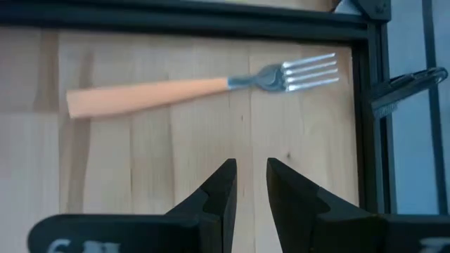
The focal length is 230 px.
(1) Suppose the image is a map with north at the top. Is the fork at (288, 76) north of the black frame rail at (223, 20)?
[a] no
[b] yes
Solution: [a] no
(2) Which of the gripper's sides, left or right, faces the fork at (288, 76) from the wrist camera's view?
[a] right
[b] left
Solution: [a] right
